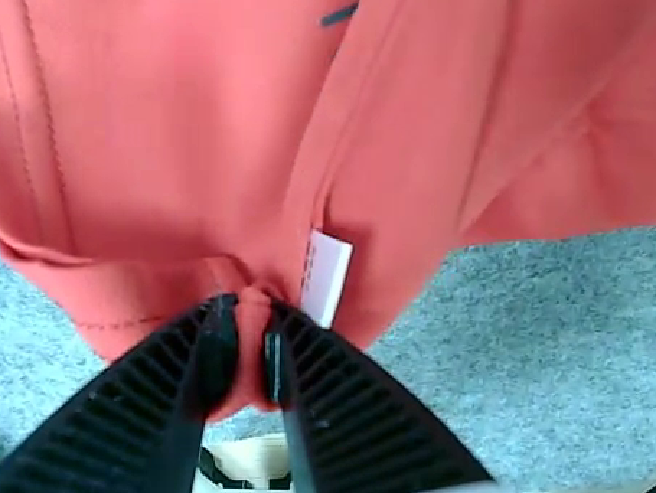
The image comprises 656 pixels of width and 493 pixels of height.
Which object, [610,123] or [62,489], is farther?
[610,123]

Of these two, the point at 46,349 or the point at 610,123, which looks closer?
the point at 610,123

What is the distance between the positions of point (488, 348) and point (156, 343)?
0.499 ft

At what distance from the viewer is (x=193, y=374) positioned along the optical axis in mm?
110

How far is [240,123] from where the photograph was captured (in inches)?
6.22

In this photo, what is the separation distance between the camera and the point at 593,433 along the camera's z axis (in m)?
0.270

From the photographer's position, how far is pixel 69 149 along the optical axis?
15.9 cm

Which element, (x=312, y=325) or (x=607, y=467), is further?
(x=607, y=467)

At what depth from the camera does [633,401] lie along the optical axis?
10.19 inches

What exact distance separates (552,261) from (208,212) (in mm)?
113

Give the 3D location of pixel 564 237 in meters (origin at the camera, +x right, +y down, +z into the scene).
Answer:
(0.067, -0.003, 0.193)

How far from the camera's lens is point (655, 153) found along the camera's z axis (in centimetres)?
17.2

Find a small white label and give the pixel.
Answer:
[329, 278]

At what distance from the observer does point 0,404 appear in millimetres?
244

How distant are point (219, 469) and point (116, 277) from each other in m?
0.156

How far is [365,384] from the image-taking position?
4.16 inches

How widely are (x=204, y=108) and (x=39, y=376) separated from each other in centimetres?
13.4

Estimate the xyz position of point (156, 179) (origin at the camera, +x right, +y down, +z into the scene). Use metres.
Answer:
(-0.044, -0.017, 0.165)
